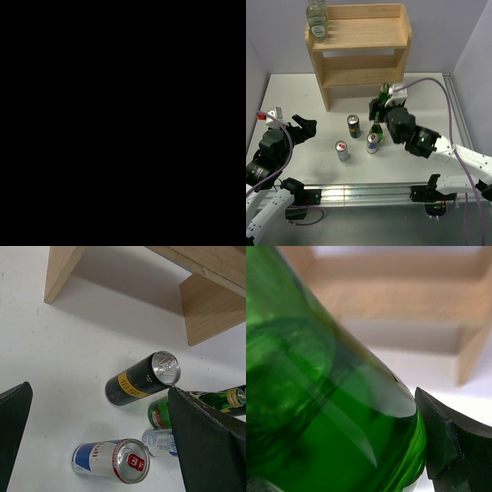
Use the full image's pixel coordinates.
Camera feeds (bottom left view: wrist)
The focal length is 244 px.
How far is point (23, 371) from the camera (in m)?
0.393
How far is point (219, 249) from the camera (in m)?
0.424
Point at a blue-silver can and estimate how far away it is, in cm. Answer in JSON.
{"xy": [112, 460], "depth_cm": 28.9}
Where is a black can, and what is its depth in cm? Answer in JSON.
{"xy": [143, 379], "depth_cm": 36.0}
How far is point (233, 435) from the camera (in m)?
0.076
